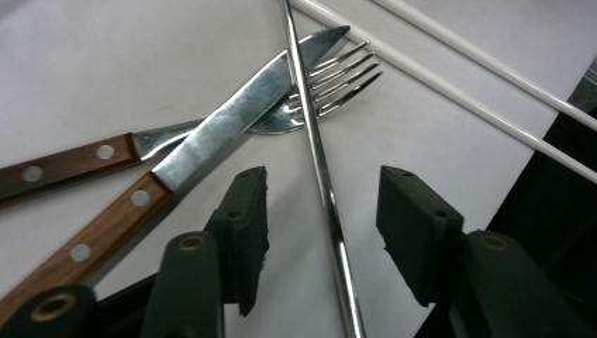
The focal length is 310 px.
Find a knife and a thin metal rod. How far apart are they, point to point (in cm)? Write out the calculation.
Knife: pixel (82, 261), depth ≈ 11.0 cm
Thin metal rod: pixel (347, 292), depth ≈ 12.5 cm
Gap across the image ≈ 10.0 cm
Depth gap = 12.5 − 11.0 = 1.5 cm
Distance = √(gap across the image² + depth gap²) = √(10.0² + 1.5²) = 10.1 cm
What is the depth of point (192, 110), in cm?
13.5
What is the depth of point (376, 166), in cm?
13.7
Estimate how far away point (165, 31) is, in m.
0.142
